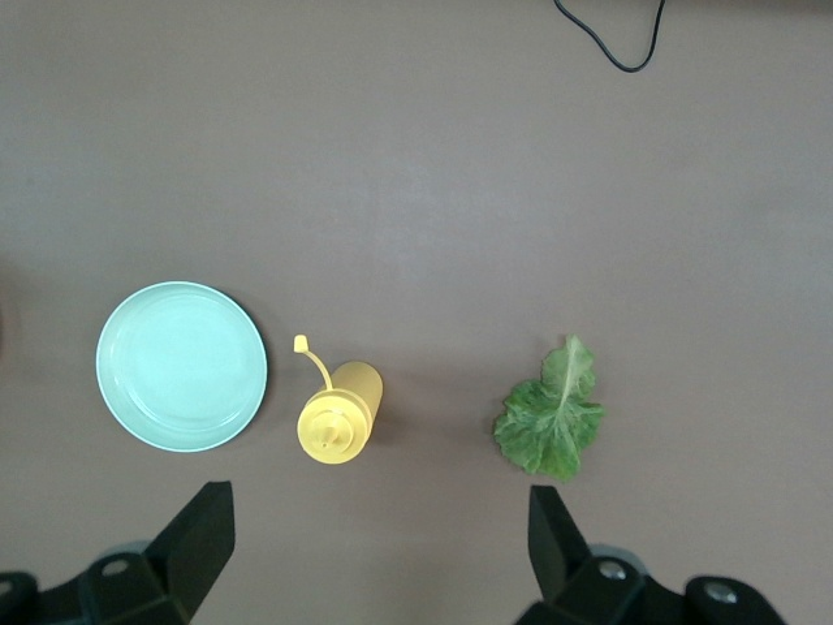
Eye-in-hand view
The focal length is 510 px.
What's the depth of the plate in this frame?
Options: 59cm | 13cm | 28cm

59cm

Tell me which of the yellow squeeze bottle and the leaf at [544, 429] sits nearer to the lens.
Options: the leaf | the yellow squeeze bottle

the yellow squeeze bottle

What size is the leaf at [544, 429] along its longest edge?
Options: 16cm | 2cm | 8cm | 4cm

16cm

